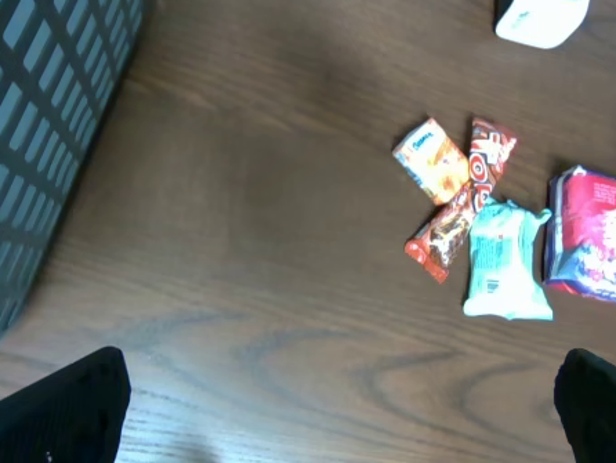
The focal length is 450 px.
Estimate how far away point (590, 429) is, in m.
0.08
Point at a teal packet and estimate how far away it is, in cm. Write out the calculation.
Location: (506, 292)
Opposite edges: (507, 318), (515, 205)
Apparent size = √((515 - 507)² + (318 - 205)²) = 113 px
Physical size ≈ 11.2 cm
Distance from the camera = focal length × physical size / apparent size = 450 × 11.2 / 113 = 44.6 cm
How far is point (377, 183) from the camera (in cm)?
45.4
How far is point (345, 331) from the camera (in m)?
0.42
